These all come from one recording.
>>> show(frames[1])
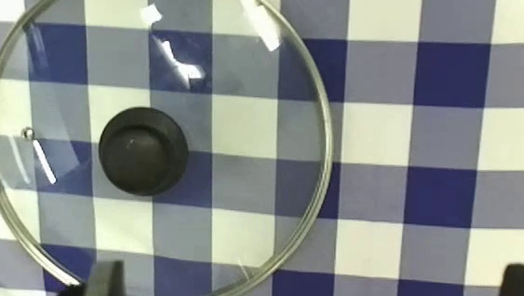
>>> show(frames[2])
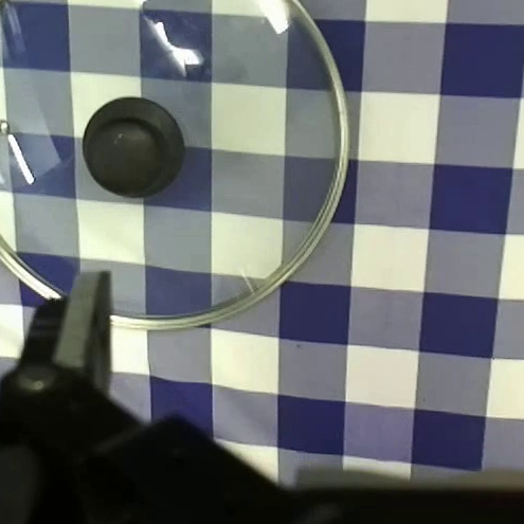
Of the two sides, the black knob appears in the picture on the left.
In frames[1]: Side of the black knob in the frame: left.
